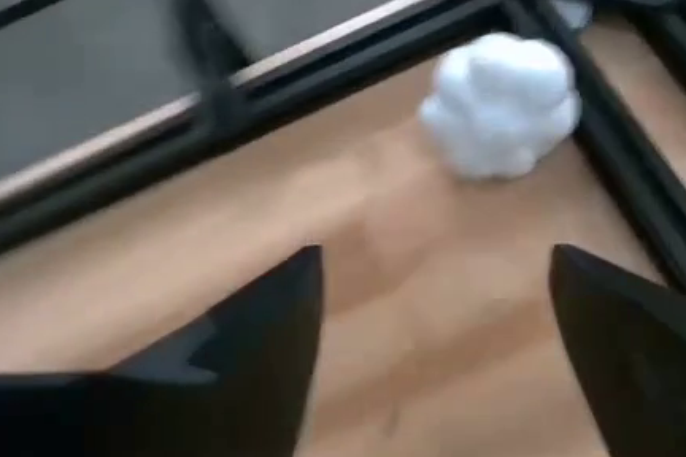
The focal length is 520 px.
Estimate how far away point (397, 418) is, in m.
0.20
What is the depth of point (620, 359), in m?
0.08
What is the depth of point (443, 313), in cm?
21.3
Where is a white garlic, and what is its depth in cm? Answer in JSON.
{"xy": [499, 107], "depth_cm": 19.4}
